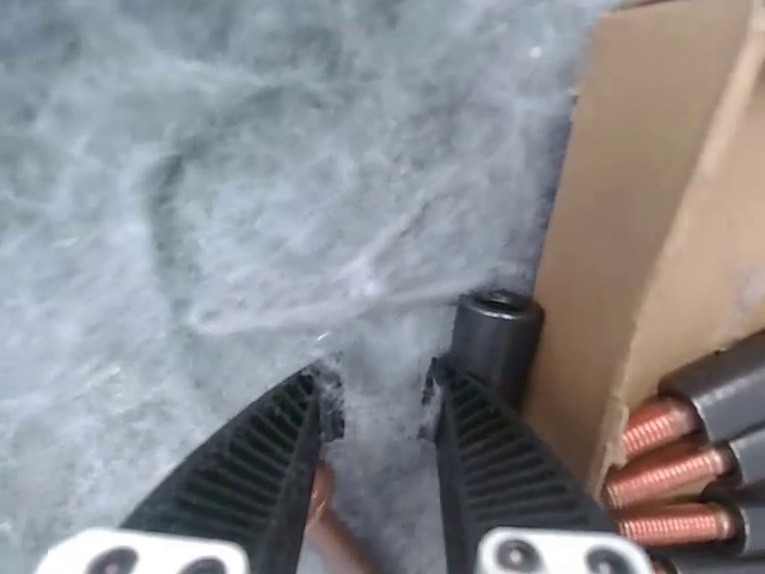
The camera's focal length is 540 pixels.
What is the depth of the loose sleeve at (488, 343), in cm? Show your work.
Actual size ≈ 2.0 cm
Edges: (453, 334), (535, 355)
Size in the image = √((535 − 453)² + (355 − 334)²) = 85 px
Distance from the camera = focal length × actual size / size in the image = 540 × 2.0 / 85 = 12.7 cm
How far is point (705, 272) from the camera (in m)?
0.133
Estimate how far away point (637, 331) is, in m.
0.102
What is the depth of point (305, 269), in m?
0.120
